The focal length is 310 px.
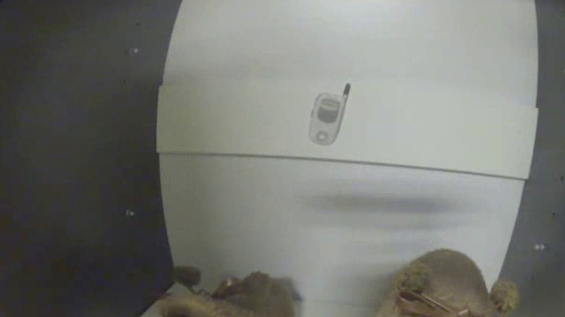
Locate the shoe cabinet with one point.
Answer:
[49,178]

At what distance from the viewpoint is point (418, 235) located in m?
0.233

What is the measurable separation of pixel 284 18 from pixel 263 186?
173 millimetres

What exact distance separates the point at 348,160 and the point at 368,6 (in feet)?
0.524

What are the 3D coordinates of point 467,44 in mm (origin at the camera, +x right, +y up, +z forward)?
(142, 120, 210)

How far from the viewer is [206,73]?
0.274 m

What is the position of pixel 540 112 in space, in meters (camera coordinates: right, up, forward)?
(0.200, 0.057, 0.185)

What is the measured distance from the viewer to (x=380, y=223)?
24.2 cm

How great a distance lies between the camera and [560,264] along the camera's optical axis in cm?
12.7

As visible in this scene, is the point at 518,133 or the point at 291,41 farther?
the point at 291,41

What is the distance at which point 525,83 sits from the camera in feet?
0.640

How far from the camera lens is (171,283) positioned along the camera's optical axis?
299 millimetres

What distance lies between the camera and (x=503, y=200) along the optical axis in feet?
0.680

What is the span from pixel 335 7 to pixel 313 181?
7.03 inches

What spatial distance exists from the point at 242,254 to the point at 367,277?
0.121 meters

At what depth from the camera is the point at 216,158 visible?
277 millimetres

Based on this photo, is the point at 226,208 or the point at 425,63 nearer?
the point at 425,63
